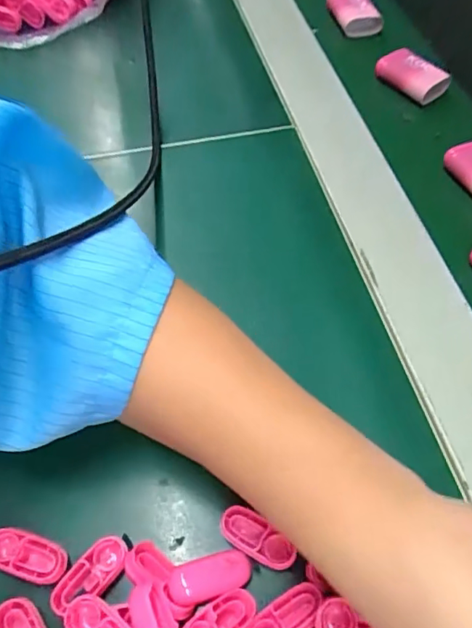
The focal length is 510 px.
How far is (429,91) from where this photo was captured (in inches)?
15.55

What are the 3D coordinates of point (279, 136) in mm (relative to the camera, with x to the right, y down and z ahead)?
(31, -127, 372)

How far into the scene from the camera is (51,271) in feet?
0.634

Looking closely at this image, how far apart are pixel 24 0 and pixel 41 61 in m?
0.051

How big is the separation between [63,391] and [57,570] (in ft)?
0.250

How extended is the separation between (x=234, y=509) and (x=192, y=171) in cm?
25.0

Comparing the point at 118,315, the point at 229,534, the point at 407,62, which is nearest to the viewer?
the point at 118,315

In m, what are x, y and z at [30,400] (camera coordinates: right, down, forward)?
(-0.079, 0.033, 0.198)

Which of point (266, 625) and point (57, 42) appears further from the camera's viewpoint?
point (57, 42)

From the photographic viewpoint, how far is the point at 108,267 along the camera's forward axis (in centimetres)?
20.3

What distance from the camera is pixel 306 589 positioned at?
20.1 centimetres

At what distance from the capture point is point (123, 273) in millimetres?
204

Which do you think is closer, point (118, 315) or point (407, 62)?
point (118, 315)

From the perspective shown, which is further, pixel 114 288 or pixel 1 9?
pixel 1 9

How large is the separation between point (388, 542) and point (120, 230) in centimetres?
16.1

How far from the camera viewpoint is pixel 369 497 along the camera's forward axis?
159 mm

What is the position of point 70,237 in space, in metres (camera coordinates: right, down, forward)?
(-0.066, -0.030, 0.208)

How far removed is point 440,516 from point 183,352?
10.3 cm

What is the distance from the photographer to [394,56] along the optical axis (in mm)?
406

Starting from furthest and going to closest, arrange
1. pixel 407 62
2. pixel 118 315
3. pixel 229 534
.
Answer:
pixel 407 62 > pixel 229 534 > pixel 118 315

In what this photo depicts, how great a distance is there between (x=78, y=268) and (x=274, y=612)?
6.07 inches

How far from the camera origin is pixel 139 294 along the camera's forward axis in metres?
0.199

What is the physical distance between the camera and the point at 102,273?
0.199 metres
